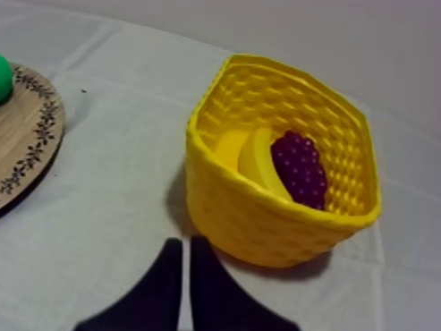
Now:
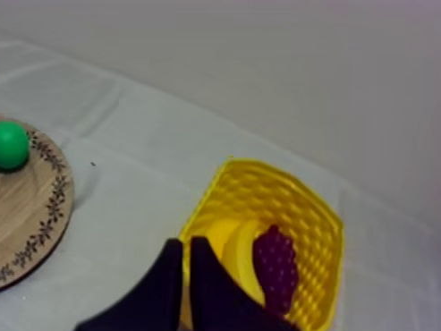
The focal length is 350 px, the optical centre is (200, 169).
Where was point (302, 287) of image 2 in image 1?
[333, 189]
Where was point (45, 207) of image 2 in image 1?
[33, 133]
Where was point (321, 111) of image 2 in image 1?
[317, 27]
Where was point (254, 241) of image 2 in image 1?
[271, 145]
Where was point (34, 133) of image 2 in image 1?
[18, 69]
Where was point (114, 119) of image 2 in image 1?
[103, 52]
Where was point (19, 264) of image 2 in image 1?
[5, 191]
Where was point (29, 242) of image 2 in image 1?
[16, 168]
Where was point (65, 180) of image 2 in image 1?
[54, 105]
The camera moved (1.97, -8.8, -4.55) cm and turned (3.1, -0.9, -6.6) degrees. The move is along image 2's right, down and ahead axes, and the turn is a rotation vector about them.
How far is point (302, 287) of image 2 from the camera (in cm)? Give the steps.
Same point in image 1: (333, 189)
Lens distortion: too large to triangulate
Depth ≈ 40.5 cm
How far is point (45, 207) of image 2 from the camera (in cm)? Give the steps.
Same point in image 1: (33, 133)
Lens distortion: too large to triangulate
Depth ≈ 39.6 cm
